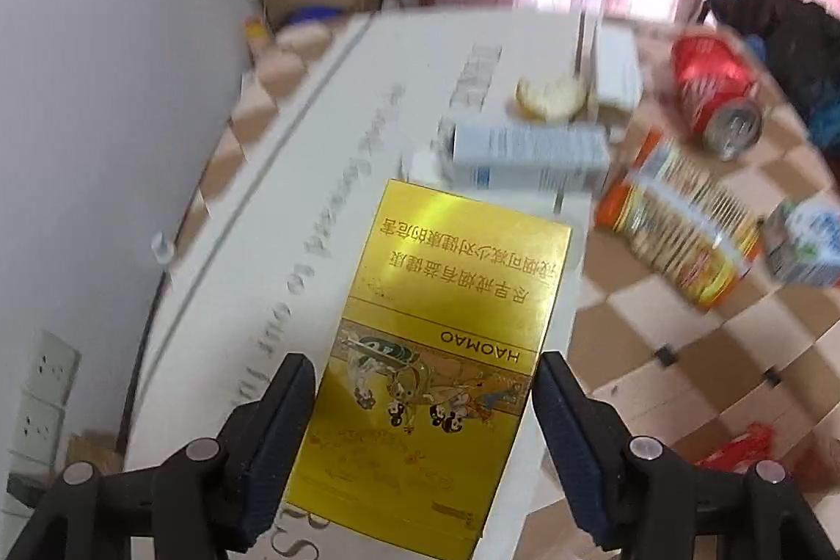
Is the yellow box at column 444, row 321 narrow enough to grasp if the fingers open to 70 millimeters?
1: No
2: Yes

2

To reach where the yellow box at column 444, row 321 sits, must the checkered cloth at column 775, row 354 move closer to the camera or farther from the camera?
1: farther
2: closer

2

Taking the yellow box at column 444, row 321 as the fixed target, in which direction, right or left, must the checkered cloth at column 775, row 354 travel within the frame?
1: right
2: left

2

